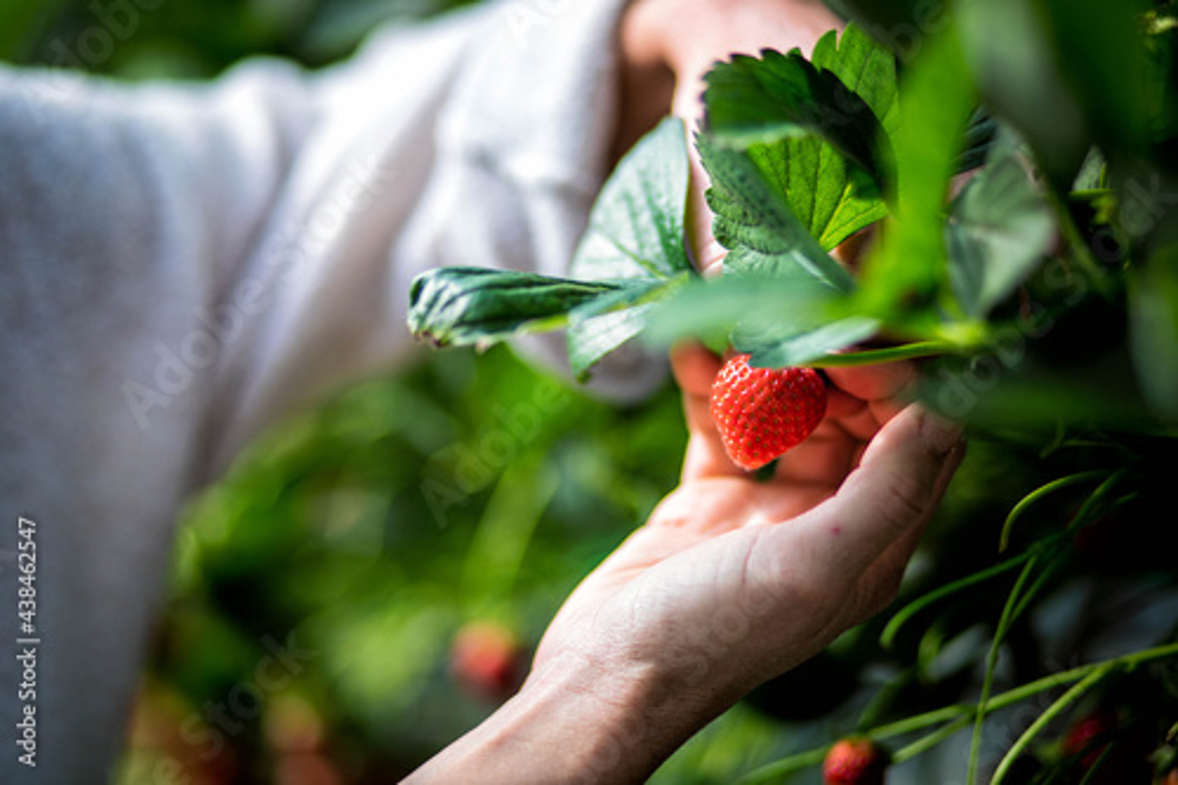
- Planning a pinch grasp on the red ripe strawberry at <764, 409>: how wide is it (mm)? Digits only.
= 27
